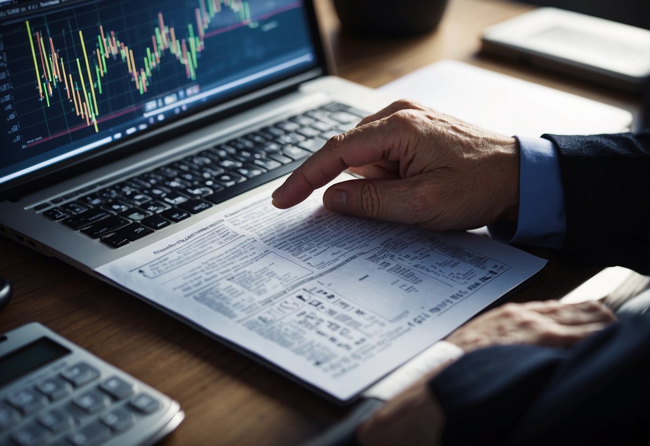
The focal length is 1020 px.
Q1. How far away from the viewer does the paper page located at (323, 285) sit?
A1. 64.6 centimetres

Q2. How far do you reckon the paper page located at (323, 285) is from the blue shirt cuff located at (536, 199)?
A2. 17.4 centimetres

Q3. What is the depth value of the laptop keyboard located at (198, 178)?
A3. 75.4 centimetres

Q4. Does the camera see the spot at pixel (476, 281) at a greater distance than the spot at pixel (147, 5)? Answer yes or no.
A4. no

Q5. Please tell me the depth of the blue shirt cuff located at (536, 199) as seen from the camera.
A5. 71.4 centimetres

Q6. Let me know the depth of the spot at pixel (427, 354).
A6. 59.7 centimetres

